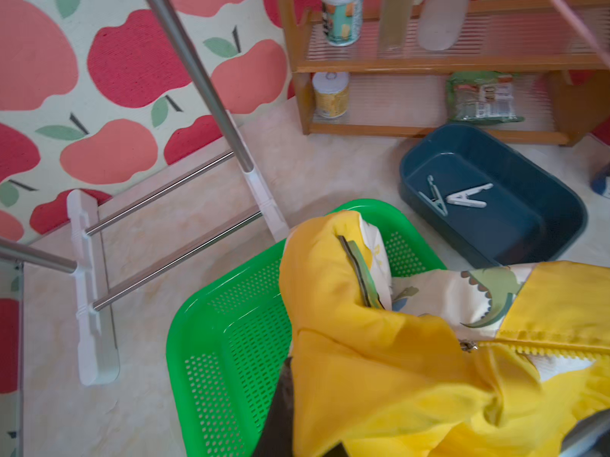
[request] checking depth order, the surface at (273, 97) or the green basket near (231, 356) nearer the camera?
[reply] green basket near (231, 356)
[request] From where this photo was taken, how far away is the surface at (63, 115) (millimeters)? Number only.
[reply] 446
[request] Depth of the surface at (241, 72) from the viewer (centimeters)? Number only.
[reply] 54.3
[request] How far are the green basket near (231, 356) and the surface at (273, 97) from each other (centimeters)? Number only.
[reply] 54.0
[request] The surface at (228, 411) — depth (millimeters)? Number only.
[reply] 361
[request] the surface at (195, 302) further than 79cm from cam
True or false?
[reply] false
